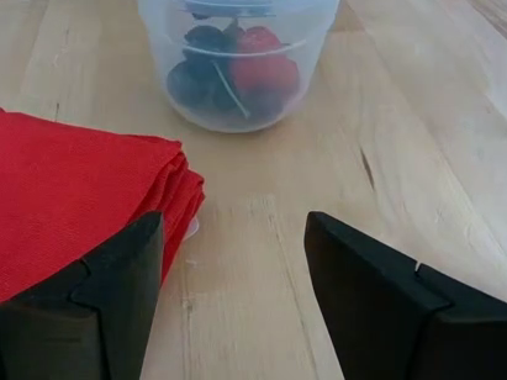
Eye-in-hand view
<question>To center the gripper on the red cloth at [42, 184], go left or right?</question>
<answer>Looks like left.</answer>
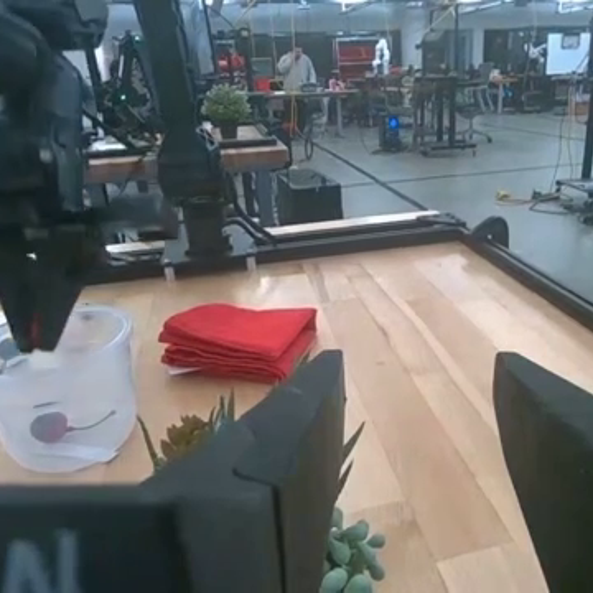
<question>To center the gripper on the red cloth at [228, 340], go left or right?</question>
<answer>Looks like left.</answer>
